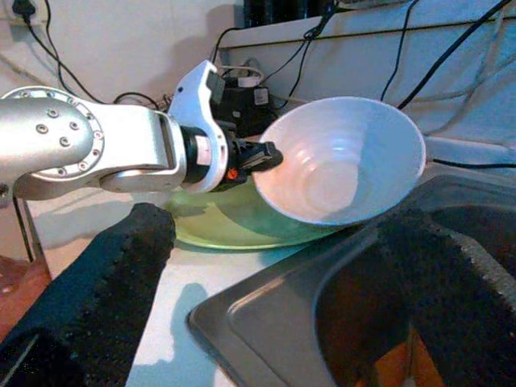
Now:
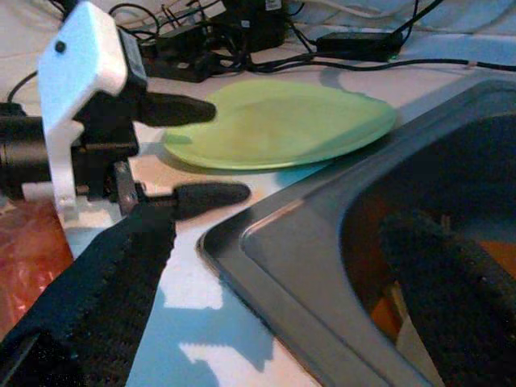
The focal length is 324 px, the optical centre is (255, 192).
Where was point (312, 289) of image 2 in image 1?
[290, 363]
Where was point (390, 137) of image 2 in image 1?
[360, 223]
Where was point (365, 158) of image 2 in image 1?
[338, 242]
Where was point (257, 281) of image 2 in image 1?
[241, 355]
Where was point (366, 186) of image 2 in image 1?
[339, 268]
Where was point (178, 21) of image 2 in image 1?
hidden
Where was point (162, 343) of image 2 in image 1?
out of view
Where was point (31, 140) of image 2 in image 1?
moved
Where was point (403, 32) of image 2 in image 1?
hidden
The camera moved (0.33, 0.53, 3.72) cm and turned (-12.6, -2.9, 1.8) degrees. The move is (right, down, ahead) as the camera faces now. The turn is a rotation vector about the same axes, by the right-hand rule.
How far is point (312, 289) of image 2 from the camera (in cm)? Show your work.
In image 1: (290, 363)
Lens distortion: small
With the camera's turn undone = (290, 363) rotated by (12.6, 2.9, -1.8) degrees = (307, 280)
Parallax in y = 280 - 289 = -9 px, too small to triangulate
Estimated depth ≈ 17.5 cm
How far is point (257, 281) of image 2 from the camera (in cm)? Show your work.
In image 1: (241, 355)
Lens distortion: small
With the camera's turn undone = (241, 355) rotated by (12.6, 2.9, -1.8) degrees = (262, 273)
Parallax in y = 273 - 281 = -8 px, too small to triangulate
Estimated depth ≈ 18.1 cm
